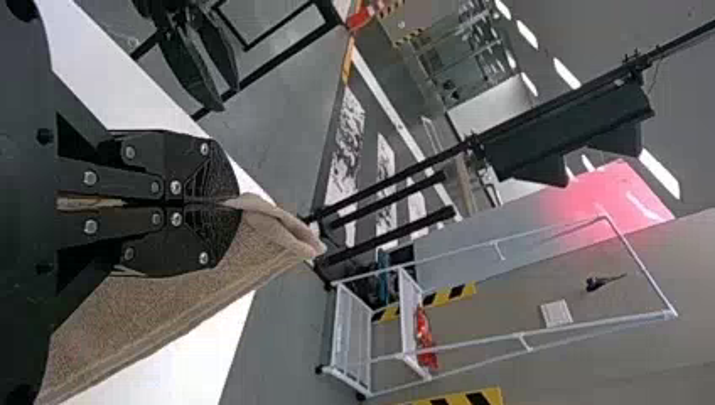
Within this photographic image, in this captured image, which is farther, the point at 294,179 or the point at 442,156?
the point at 294,179

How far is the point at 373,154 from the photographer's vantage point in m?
4.02

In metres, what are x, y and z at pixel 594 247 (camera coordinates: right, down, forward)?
(1.244, 0.249, 1.953)

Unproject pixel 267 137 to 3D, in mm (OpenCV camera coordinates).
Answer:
(-622, -412, 2379)

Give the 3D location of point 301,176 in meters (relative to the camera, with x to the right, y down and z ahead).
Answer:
(-0.431, -0.171, 2.547)

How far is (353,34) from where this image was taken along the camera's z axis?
5.51 m

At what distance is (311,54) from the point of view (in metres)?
3.66

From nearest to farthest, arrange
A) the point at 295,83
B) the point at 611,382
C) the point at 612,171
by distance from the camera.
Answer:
the point at 611,382
the point at 612,171
the point at 295,83

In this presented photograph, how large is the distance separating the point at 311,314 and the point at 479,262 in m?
1.08

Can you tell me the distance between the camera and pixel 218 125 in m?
2.00

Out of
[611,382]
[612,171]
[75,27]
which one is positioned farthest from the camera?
[612,171]

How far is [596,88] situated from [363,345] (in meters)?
1.83

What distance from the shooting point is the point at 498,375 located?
1788 mm

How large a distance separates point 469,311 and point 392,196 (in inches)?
32.76

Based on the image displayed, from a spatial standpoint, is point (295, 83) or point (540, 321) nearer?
point (540, 321)

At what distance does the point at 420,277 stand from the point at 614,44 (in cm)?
419.8

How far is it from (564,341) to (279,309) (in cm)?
133.5

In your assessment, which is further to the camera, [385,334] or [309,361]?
[385,334]

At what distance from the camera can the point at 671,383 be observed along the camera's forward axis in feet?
4.94

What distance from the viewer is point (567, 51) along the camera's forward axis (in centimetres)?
589.6

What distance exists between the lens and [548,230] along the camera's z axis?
6.663 ft

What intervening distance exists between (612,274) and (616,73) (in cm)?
96.0

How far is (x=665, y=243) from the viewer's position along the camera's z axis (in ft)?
5.78
